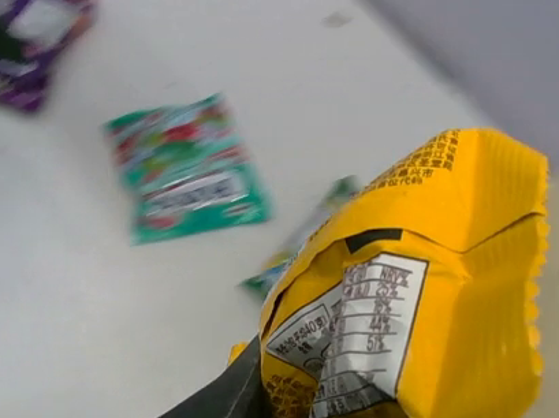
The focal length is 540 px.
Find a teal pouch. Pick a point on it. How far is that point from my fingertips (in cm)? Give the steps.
Where the fingertips would meet: pixel (304, 346), depth ≈ 14.9 cm
Teal pouch: pixel (192, 176), depth ≈ 58.5 cm
Ahead = object depth - fingertip depth = 58.5 - 14.9 = 43.6 cm
Right of the fingertips ≈ -14.2 cm
Down from the fingertips ≈ -13.7 cm
Distance = √(ahead² + right² + down²) = √(43.6² + (-14.2)² + (-13.7)²) = 47.9 cm
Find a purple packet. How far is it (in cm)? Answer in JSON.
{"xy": [43, 18], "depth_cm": 66.8}
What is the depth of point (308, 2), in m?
0.738
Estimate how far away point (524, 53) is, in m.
0.548
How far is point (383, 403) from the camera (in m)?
0.078
